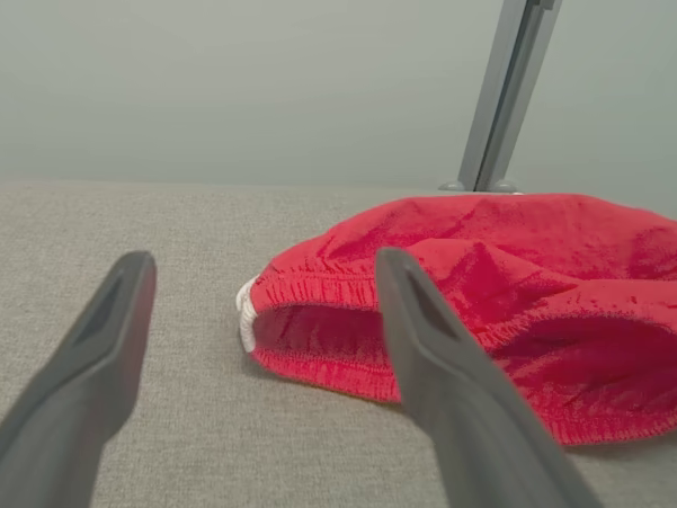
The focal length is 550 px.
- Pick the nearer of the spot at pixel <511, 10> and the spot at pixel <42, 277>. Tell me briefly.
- Going with the spot at pixel <42, 277>.
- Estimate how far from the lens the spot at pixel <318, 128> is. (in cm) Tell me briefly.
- Estimated at 68.0 cm.
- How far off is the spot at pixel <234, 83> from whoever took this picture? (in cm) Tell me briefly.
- 63.4 cm, roughly.
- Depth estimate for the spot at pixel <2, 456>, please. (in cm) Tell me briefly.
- Maybe 6.0 cm.
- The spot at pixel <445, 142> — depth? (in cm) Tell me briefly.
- About 72.1 cm.
